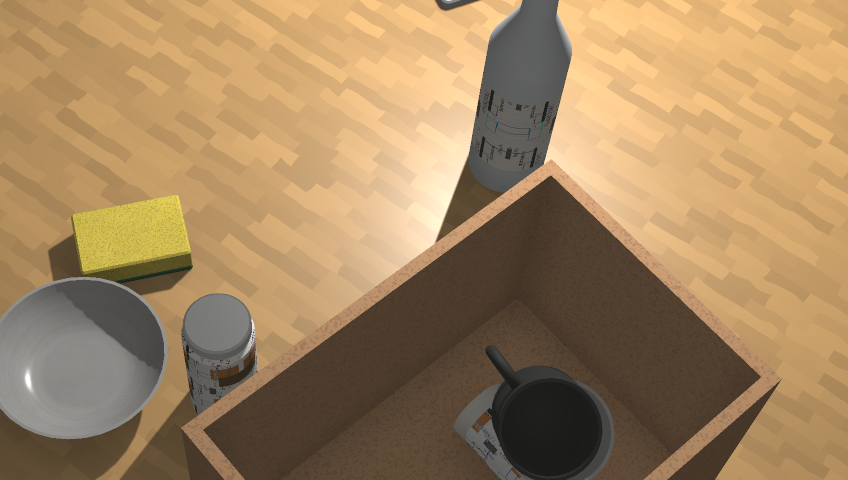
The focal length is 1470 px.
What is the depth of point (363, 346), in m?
1.201
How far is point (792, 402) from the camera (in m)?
1.377
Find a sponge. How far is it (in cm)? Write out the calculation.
Position in the image: (132, 240)
Edge pixels: (77, 252), (186, 231)
Size in pixels = √((186 − 77)² + (252 − 231)²) = 111 px
Physical size ≈ 10.2 cm
Distance = focal length × physical size ÷ size in pixels = 1470 × 10.2 ÷ 111 = 135.1 cm
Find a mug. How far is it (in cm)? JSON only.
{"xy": [544, 421], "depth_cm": 124.7}
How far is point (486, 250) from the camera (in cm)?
124.4
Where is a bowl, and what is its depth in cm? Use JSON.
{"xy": [79, 357], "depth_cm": 134.3}
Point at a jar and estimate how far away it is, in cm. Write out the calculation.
Position in the image: (217, 348)
Edge pixels: (184, 357), (255, 346)
Size in pixels = √((255 − 184)² + (357 − 346)²) = 72 px
Physical size ≈ 5.9 cm
Distance = focal length × physical size ÷ size in pixels = 1470 × 5.9 ÷ 72 = 120.5 cm
